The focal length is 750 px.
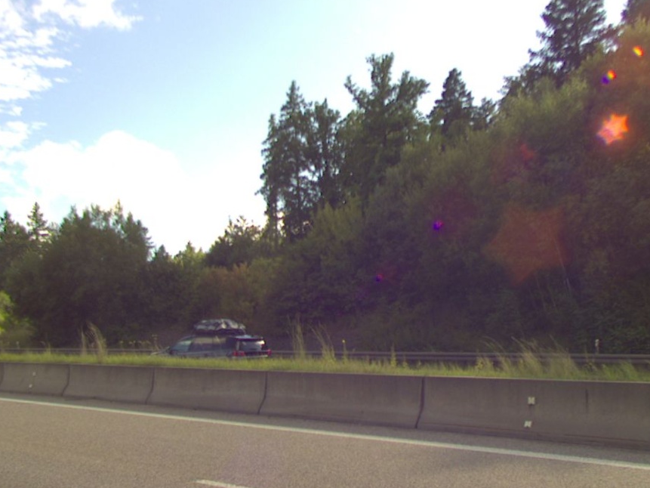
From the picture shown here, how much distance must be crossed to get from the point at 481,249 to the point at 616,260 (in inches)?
244

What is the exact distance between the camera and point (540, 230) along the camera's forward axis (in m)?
32.9

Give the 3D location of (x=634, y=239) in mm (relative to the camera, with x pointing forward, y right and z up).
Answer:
(32561, 13119, 141)

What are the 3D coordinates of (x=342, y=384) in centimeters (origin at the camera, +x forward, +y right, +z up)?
(1266, 29, -233)

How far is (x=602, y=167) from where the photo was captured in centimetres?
3273

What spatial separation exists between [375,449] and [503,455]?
5.28 ft

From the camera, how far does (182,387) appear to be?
15.4m

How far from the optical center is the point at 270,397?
1369 cm

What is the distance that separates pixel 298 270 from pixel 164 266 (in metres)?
16.4

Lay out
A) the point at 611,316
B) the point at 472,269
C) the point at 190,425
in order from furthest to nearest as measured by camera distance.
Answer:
the point at 472,269 > the point at 611,316 > the point at 190,425

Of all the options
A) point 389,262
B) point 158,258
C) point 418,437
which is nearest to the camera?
point 418,437

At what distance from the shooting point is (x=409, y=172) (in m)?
47.7

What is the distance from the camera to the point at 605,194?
30.2m

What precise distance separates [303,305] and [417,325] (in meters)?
8.40

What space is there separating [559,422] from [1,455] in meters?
7.37

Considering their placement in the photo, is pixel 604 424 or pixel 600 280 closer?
pixel 604 424

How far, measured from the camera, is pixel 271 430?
1162cm

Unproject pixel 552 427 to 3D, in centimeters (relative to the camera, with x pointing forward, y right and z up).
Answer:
(1005, 308, -240)

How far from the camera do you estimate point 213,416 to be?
45.3 feet

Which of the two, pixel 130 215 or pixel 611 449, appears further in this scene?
pixel 130 215

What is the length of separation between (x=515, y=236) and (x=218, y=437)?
84.7ft

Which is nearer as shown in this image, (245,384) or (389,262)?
(245,384)

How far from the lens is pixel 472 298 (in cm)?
3578
